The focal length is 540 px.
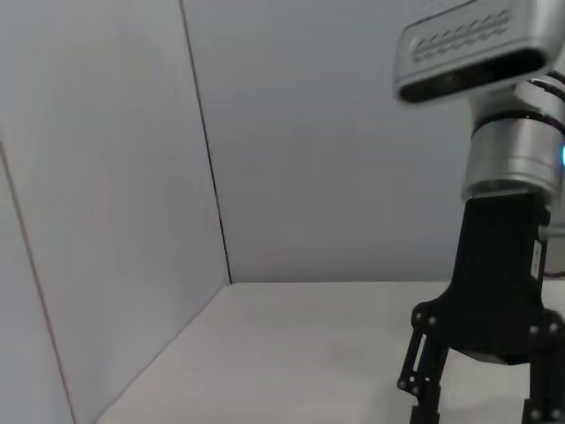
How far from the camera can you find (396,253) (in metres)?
0.806

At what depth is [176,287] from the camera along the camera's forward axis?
28.26 inches

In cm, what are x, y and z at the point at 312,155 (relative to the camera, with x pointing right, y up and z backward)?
(5.3, 8.7, -79.2)

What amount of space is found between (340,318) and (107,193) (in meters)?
0.334

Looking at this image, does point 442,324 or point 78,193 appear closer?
point 442,324

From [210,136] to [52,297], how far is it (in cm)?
39.2

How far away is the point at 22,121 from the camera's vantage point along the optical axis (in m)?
0.472

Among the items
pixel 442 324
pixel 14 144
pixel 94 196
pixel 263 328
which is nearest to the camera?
pixel 442 324

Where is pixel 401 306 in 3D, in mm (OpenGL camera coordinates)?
(165, -123, -716)

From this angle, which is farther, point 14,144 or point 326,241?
point 326,241

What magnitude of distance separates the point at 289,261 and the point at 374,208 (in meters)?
0.163

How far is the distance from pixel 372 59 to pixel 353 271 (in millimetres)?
315

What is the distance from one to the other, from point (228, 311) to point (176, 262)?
0.114 m

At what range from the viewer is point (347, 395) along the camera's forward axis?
544 mm

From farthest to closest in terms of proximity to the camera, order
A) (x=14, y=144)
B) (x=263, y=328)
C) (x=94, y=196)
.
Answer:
(x=263, y=328) > (x=94, y=196) > (x=14, y=144)

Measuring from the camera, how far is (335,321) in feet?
2.304

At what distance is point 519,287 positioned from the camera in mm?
326

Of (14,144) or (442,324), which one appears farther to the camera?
(14,144)

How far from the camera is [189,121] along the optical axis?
77.6 centimetres

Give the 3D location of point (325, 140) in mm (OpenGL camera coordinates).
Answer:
(71, 108, -780)

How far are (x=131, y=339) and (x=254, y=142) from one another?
0.342 m

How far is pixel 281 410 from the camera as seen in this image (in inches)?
21.04

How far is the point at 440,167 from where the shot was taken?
29.59 inches
